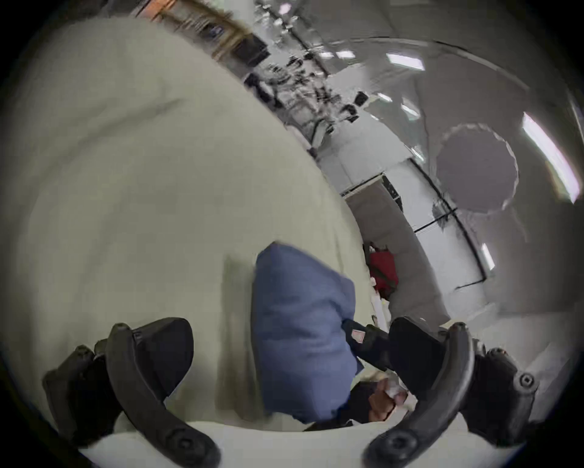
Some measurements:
[request] What depth would a depth sensor at the camera report for the surface at (329,98)?
a. 3.67 metres
b. 1.74 metres
[reply] b
[request] how much farther is the surface at (340,164) compared to the surface at (207,181)
a. 2.85 metres
b. 9.21 metres
c. 5.12 metres
d. 1.58 metres
[reply] a
[request] Between the surface at (202,239) and the surface at (342,174), which is at greater depth?
a. the surface at (202,239)
b. the surface at (342,174)
[reply] b
[request] Give me the depth of the surface at (425,149).
a. 5.61 metres
b. 2.41 metres
c. 3.68 metres
[reply] a
[request] At what distance from the camera does the surface at (321,232) appear?
a. 0.41 metres
b. 0.67 metres
[reply] a
